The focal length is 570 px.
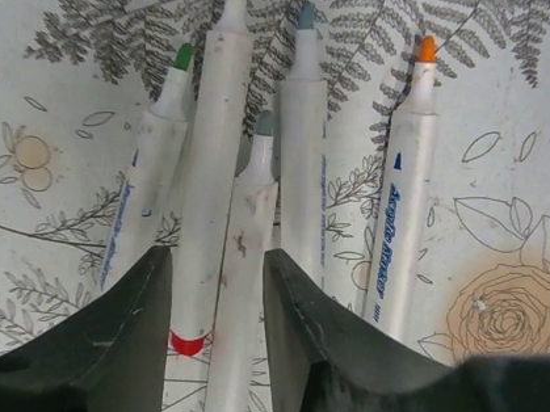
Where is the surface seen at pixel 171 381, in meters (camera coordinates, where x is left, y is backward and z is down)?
(0.033, -0.179, 0.056)

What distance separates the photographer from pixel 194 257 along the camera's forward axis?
159 mm

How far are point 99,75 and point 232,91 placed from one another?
0.039 m

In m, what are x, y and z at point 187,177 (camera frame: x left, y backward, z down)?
(0.025, -0.156, -0.008)

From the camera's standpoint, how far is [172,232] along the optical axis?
0.527 feet

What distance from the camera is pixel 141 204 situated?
0.499ft

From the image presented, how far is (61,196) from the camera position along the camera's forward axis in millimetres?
161

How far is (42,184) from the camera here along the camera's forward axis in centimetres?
15.9

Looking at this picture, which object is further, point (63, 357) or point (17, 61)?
point (17, 61)

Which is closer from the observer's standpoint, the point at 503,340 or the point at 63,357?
the point at 63,357

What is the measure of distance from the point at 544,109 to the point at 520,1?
3.1cm

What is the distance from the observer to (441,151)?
0.167m

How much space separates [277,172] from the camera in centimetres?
16.0

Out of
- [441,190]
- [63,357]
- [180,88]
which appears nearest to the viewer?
[63,357]

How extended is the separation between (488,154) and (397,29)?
45 mm

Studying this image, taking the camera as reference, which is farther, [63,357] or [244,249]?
[244,249]

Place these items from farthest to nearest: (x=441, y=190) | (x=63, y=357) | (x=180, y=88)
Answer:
(x=441, y=190) > (x=180, y=88) > (x=63, y=357)

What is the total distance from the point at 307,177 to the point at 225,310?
0.045m

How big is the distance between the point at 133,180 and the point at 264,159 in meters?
0.036

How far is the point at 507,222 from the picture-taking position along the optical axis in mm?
174

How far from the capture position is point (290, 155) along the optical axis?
0.515ft

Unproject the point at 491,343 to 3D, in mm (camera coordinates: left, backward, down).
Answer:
(-67, -184, 43)

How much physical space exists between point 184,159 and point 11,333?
0.259 feet
